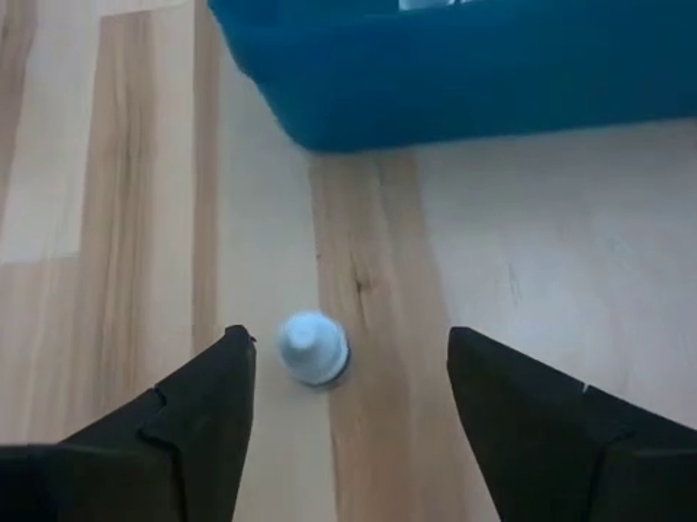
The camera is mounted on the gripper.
- How far away from the viewer does the blue rectangular plastic tray near (497, 73) sit, in cm? Reply in plain English.
- Estimated at 13.0 cm.
- depth of the light wooden bench near (539, 276)
I need it in cm. Reply in plain English.
- I'd say 15.4 cm.
- Which is closest to the camera between the small white food coloring bottle near (312, 350) and the point at (218, 308)? Reply in plain English.
- It looks like the small white food coloring bottle near (312, 350) is nearer.
- What depth does the camera see the point at (558, 363) at, in cm? Reply in plain English.
- Looks like 14.6 cm.
